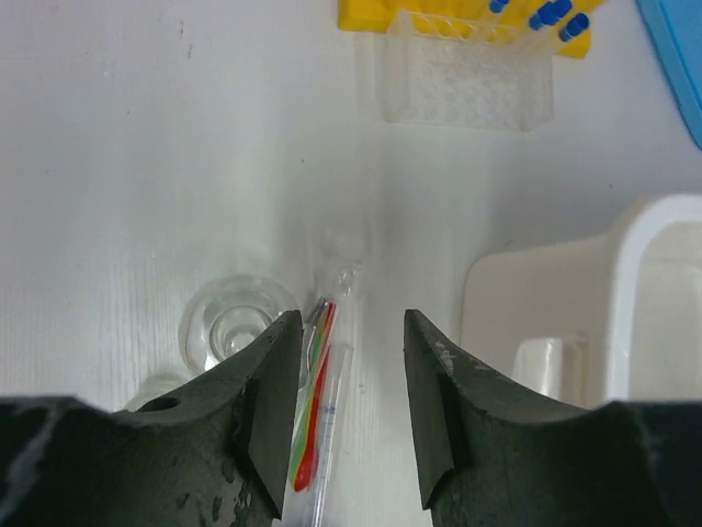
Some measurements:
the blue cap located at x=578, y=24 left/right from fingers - 16 cm to the right
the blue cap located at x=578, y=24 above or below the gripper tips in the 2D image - above
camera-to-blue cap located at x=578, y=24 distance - 30 cm
